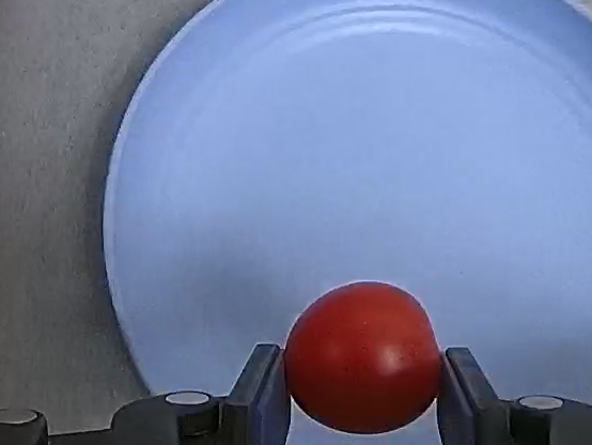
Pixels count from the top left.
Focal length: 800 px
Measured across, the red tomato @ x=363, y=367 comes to three centimetres.
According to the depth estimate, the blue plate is twenty-six centimetres from the camera.
